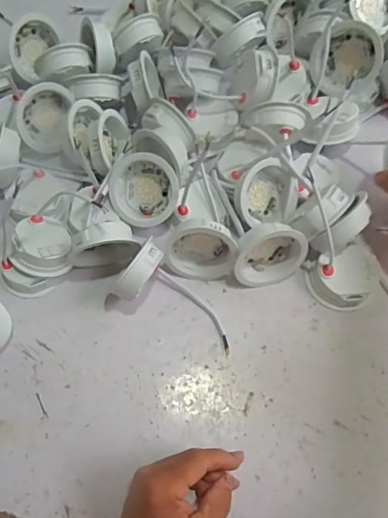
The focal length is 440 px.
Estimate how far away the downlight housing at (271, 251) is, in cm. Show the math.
Edge pixels: (237, 254), (306, 254)
Actual size ≈ 6.9 cm
Size in pixels = 306 - 237 = 69 px
Depth = focal length × actual size / size in pixels = 440 × 6.9 / 69 = 44.0 cm
